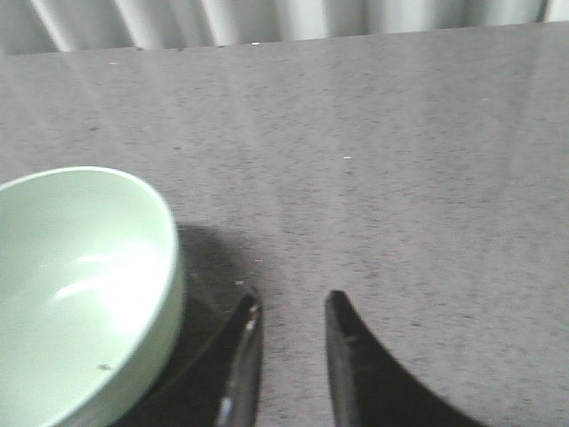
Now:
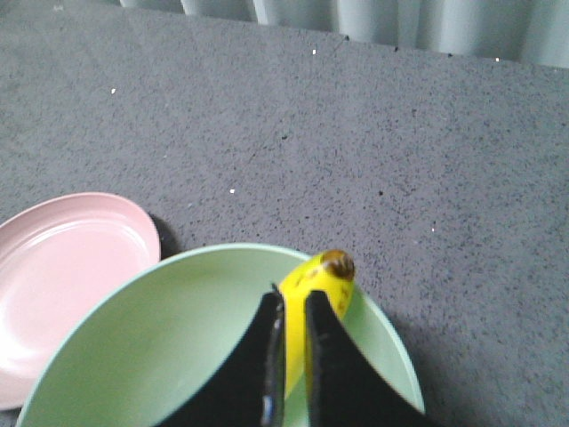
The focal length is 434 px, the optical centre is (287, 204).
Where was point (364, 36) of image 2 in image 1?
[155, 46]
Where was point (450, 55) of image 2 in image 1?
[221, 46]
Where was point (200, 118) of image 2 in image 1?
[12, 132]
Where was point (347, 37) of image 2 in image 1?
[140, 48]
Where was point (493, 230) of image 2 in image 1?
[257, 150]
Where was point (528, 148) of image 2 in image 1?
[278, 94]
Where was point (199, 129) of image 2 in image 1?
[12, 141]
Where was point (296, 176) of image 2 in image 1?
[105, 153]
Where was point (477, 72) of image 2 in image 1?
[242, 54]
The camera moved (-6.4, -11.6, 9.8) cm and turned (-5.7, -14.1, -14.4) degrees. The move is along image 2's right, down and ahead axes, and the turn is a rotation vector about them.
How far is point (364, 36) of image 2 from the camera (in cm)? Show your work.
Same point in image 1: (155, 46)
Lens distortion: small
Without the rotation = (155, 46) rotated by (5.7, 14.1, 14.4) degrees = (310, -14)
Parallax in x = 310 - 364 = -54 px
Pixels from centre = 310 - 287 = 23 px
Depth = (focal length · move right - pixels from centre · move ahead) / parallax = (434 · (-6.4) - 23 · 9.8) / (-54) = (-2777.6 - 225.4) / (-54) = -3003 / (-54) = 55.6 cm
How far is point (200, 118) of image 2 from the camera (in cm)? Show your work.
Same point in image 1: (12, 132)
Lens distortion: small
Without the rotation = (12, 132) rotated by (5.7, 14.1, 14.4) degrees = (166, 49)
Parallax in y = 49 - 118 = -69 px
Pixels from centre = 49 - 204 = -155 px
Depth = (focal length · move down - pixels from centre · move ahead) / parallax = (434 · (-11.6) - (-155) · 9.8) / (-69) = (-5034.4 - (-1519)) / (-69) = -3515.4 / (-69) = 50.9 cm
